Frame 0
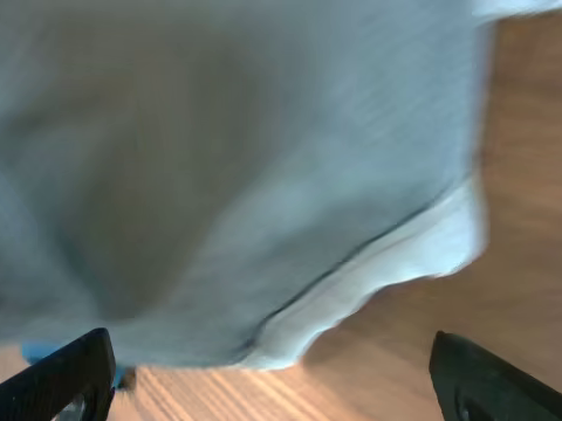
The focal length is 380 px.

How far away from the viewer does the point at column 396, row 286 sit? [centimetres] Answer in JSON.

{"value_cm": 18.7}

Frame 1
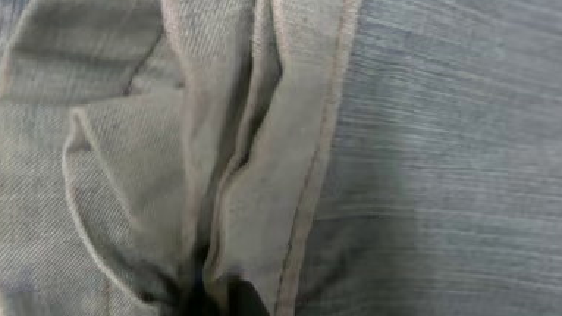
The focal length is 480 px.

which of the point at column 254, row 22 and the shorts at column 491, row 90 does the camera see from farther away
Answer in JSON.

{"value": "shorts at column 491, row 90"}

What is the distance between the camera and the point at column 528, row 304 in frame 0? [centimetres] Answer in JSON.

{"value_cm": 15.6}

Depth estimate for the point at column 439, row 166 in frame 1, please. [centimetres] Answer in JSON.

{"value_cm": 15.4}

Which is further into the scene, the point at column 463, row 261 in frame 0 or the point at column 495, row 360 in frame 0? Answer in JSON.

{"value": "point at column 463, row 261 in frame 0"}

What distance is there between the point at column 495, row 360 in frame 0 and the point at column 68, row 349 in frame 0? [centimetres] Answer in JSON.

{"value_cm": 8.7}

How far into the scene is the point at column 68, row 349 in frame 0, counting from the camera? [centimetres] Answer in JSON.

{"value_cm": 7.8}

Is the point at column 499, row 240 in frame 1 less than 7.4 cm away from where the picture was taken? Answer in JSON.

{"value": false}

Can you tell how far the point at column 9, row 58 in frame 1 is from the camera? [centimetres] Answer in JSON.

{"value_cm": 10.6}

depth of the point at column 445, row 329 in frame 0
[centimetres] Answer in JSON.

{"value_cm": 17.4}

